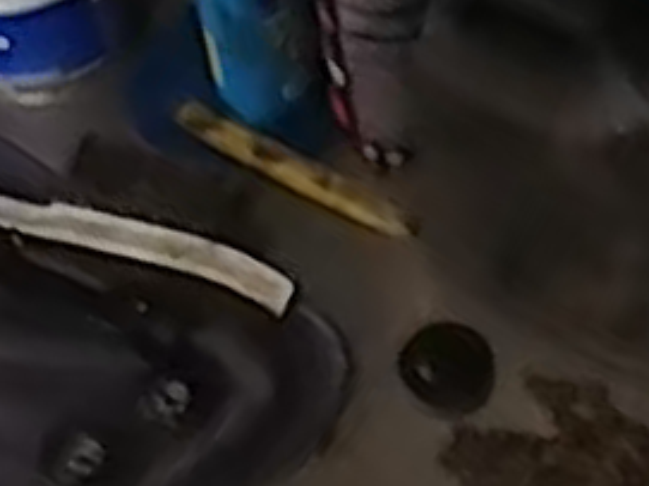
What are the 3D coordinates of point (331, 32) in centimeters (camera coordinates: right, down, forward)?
(0.3, -8.8, 68.1)

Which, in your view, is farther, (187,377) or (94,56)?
(94,56)

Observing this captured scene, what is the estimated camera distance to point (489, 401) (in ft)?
2.213

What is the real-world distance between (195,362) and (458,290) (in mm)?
116

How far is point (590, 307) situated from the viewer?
2.119 feet

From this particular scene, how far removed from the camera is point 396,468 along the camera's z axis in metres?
0.659

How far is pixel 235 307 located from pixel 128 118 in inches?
4.46

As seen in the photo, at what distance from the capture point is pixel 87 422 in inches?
26.83

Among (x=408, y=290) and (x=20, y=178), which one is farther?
(x=20, y=178)

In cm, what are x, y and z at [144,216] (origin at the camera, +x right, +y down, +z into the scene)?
(-7.9, -1.2, 73.4)

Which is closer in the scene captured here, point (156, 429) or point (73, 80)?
point (156, 429)

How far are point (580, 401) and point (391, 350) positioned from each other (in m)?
0.082

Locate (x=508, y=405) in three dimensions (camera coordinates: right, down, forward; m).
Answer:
(0.076, 0.067, 0.672)

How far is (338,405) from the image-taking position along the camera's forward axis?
2.231ft

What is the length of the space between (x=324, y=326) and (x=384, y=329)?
26mm

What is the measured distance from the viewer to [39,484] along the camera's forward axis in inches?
26.28

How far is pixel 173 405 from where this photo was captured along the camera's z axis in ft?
2.249

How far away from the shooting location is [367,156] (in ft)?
2.383

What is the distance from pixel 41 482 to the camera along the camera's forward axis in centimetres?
66.8

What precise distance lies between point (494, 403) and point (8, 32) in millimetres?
278

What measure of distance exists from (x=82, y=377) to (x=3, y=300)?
0.184 ft
